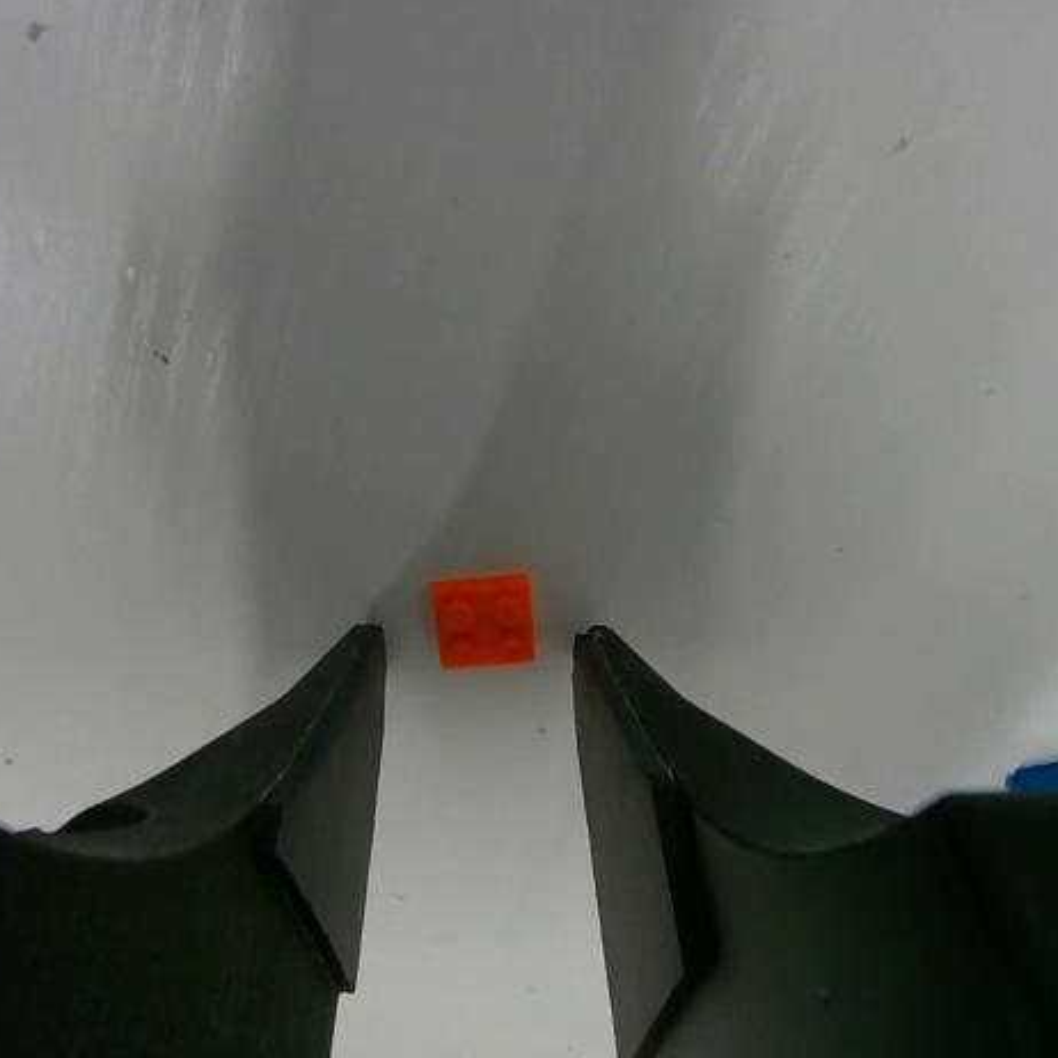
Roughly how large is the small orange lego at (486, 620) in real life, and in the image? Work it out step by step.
Actual span ≈ 1.6 cm
Edge pixels: (436, 625), (532, 617)
Span in the image = √((532 - 436)² + (625 - 617)²) = 96 px
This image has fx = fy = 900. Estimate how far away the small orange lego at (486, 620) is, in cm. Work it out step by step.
Depth = focal length · actual span / span in the image = 900 · 1.6 / 96 = 15.0 cm
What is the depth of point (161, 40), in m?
0.107
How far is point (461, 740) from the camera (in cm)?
16.2
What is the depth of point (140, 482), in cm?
13.6
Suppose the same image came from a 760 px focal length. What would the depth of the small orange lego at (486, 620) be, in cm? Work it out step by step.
Depth = focal length · actual span / span in the image = 760 · 1.6 / 96 = 12.7 cm
